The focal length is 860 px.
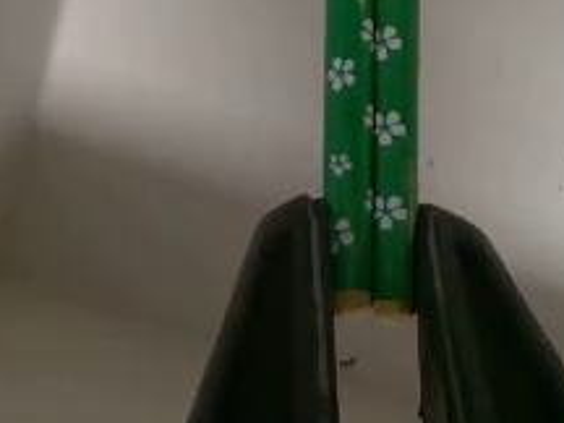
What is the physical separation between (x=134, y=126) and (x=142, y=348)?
79mm

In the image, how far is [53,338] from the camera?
0.28 m

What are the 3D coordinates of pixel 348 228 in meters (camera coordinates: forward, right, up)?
(0.133, 0.010, -0.003)

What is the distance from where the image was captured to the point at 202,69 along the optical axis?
301 mm

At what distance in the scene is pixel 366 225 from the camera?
0.443ft

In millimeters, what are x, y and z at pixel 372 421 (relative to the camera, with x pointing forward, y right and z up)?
(277, 30, -70)

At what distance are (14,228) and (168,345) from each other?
7.2cm

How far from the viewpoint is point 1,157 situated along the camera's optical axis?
0.30 metres

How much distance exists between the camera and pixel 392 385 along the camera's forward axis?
289mm

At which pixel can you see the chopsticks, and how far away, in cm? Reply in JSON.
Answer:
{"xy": [372, 48], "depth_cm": 14.1}

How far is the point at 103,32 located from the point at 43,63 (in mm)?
24

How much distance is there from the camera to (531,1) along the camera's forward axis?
28.9 cm

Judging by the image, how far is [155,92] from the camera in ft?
1.00

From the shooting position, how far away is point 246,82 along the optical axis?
0.986ft

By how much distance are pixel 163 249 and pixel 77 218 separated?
1.32 inches
